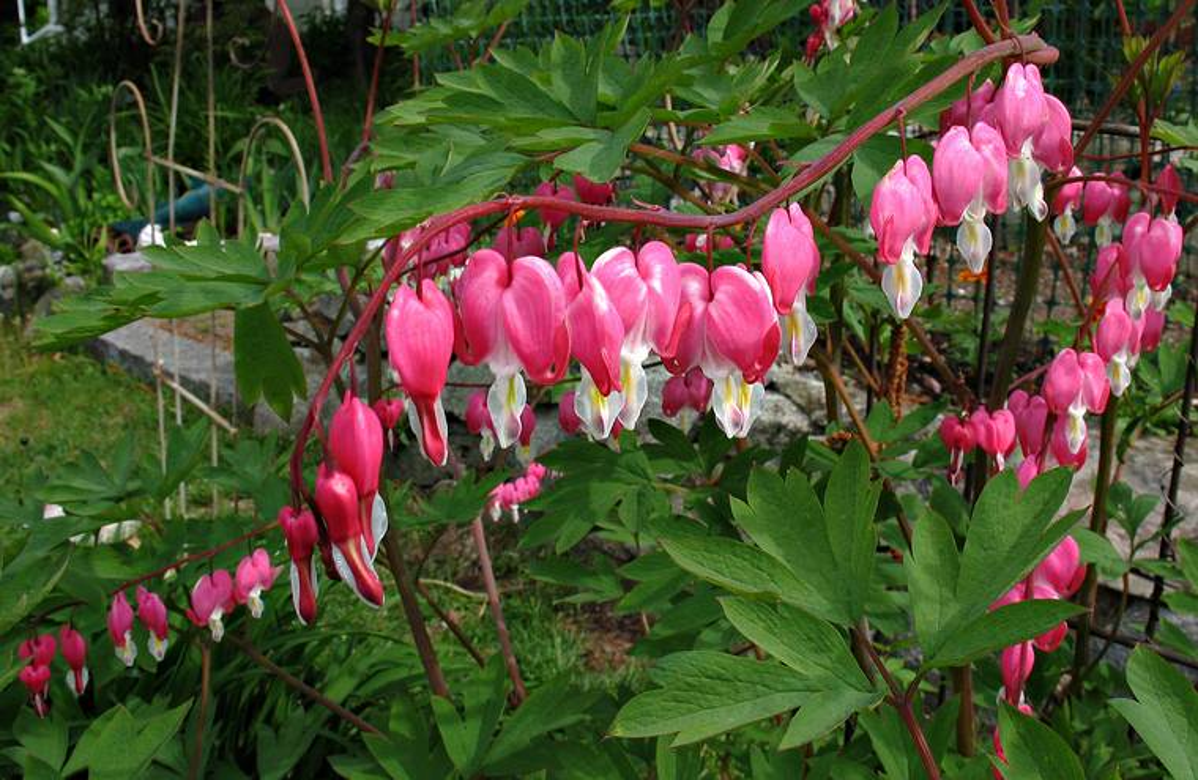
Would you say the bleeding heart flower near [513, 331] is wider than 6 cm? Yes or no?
No.
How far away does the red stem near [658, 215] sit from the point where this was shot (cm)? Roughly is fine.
About 42 cm.
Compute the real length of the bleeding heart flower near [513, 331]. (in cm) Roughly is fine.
About 4 cm.
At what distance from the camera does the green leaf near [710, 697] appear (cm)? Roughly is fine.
About 44 cm.
